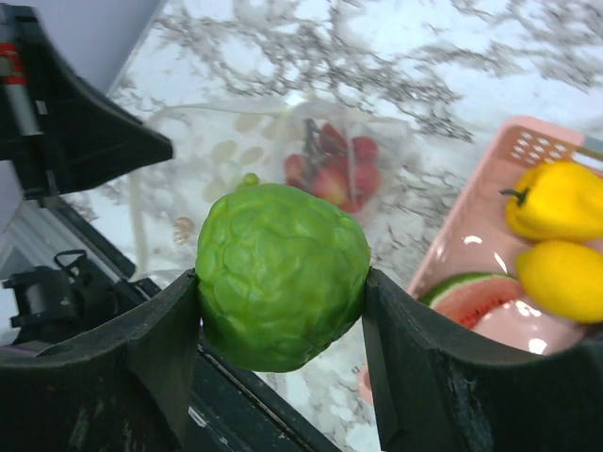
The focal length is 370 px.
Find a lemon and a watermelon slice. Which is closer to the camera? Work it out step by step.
Lemon: at (560, 272), depth: about 32.0 cm
Watermelon slice: at (464, 297), depth: about 36.6 cm
Depths: 32.0 < 36.6
Closer to the camera: lemon
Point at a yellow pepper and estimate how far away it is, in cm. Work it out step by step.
Pixel: (556, 202)
Opposite edges: (551, 163), (551, 238)
Size in the image = 238 - 163 = 75 px
True size: about 6.9 cm
Distance = focal length * true size / size in the image = 370 * 6.9 / 75 = 34.0 cm
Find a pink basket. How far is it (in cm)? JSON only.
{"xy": [474, 240], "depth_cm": 39.8}
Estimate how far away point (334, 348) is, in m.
0.438
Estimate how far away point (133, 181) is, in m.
0.585
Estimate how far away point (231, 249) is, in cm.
11.9
